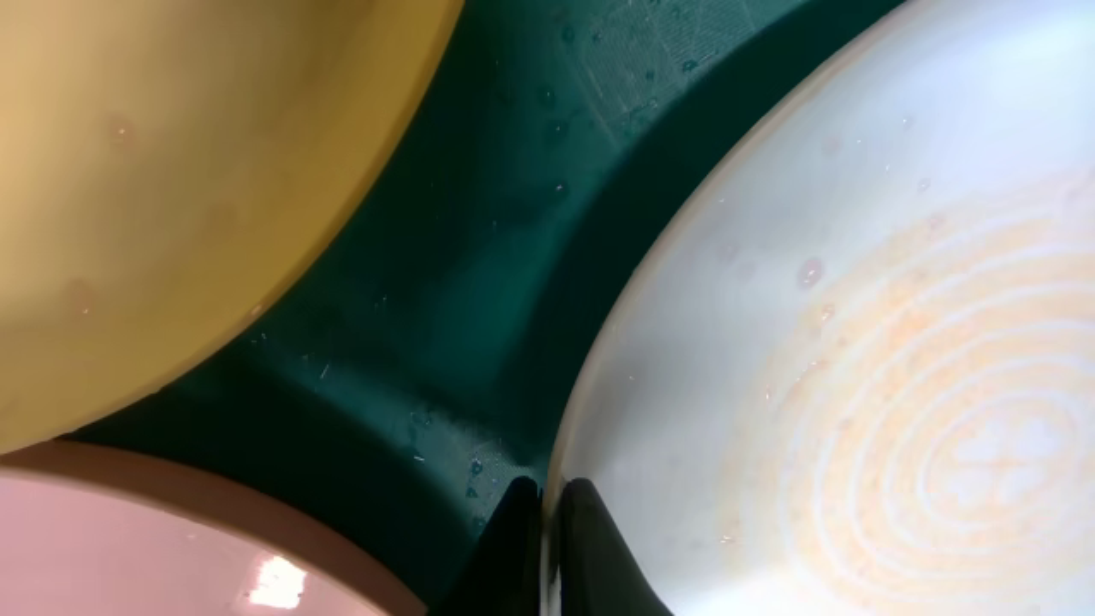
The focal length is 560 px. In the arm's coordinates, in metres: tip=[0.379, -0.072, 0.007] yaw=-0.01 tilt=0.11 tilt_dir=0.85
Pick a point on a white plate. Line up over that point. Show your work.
White plate: pixel (827, 433)
Where the gripper would land: (541, 465)
Gap right in the image ≈ 0.058 m
Gap up in the image ≈ 0.003 m
Image right, in the arm's axes = (cos(yaw), sin(yaw)) = (cos(-0.01), sin(-0.01)) = (1.000, -0.010)
Image up, in the arm's axes = (-sin(yaw), cos(yaw)) = (0.010, 1.000)
Move = gap right · image right + gap up · image up = 0.058 · (1.000, -0.010) + 0.003 · (0.010, 1.000) = (0.058, 0.002) m
New position = tip + move = (0.379, -0.072) + (0.058, 0.002) = (0.437, -0.070) m
Distance to move = √(0.058² + 0.002²) = 0.058 m
Lined up before moving (within 0.02 m)? 0.058 ≥ 0.02, so no
